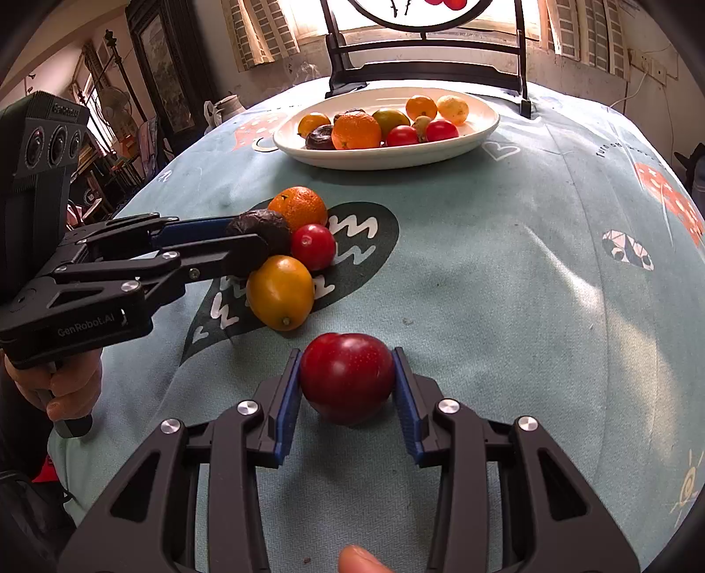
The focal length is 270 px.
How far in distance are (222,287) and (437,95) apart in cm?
36.3

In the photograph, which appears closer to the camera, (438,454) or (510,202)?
(438,454)

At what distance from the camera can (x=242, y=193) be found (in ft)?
0.840

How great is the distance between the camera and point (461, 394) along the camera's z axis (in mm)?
107

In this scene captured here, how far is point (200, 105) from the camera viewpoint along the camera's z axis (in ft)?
3.653

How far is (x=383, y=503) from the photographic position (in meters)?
0.085

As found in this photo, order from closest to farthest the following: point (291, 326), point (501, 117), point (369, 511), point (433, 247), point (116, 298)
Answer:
point (116, 298), point (369, 511), point (291, 326), point (433, 247), point (501, 117)

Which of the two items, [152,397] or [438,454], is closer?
[438,454]

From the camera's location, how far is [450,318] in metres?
0.132

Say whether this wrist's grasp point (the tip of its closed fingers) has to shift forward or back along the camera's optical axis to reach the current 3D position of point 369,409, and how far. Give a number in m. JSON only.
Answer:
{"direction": "back", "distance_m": 0.036}

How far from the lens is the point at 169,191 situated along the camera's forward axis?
32.0cm

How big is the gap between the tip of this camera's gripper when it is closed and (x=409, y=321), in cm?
3.6

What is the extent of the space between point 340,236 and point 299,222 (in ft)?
0.102

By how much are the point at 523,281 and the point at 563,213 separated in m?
0.083

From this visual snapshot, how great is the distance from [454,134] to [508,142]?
85 mm

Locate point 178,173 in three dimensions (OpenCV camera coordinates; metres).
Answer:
(-0.280, -0.188, 0.351)

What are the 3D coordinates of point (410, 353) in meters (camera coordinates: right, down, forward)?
(0.029, 0.031, 0.125)

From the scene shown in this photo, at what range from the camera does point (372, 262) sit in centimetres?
16.3

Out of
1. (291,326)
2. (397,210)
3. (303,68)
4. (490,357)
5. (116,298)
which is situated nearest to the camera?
(116,298)

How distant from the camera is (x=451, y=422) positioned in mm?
68

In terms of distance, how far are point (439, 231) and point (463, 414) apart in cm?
12.6

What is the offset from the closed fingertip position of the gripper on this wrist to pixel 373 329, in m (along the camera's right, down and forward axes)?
(0.012, -0.015, 0.010)

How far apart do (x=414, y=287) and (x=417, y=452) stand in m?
0.098

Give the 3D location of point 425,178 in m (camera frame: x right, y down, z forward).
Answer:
(0.063, -0.090, 0.206)

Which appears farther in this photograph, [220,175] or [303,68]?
[303,68]

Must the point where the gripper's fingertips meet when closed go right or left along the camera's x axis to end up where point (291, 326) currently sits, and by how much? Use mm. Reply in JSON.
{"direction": "left", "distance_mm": 30}

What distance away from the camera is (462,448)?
5.8 cm
